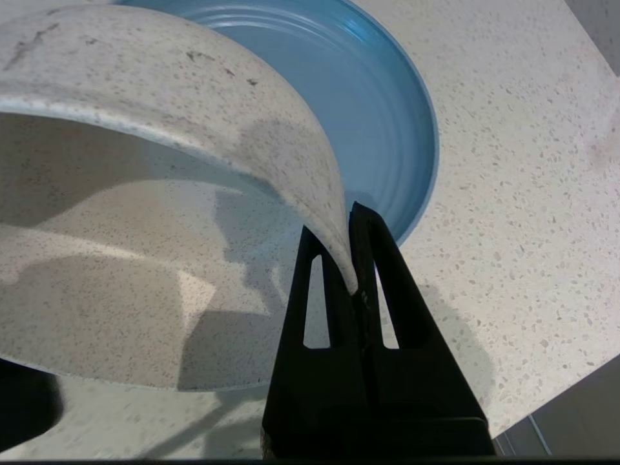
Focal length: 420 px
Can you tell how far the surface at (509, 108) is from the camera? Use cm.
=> 29.3 cm
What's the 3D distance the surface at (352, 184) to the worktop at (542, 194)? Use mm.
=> 132 mm
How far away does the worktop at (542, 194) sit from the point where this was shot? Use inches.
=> 10.7 in
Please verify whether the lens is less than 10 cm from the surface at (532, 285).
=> No
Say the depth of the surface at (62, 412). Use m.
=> 0.178 m
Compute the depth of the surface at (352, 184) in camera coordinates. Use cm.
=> 23.9 cm
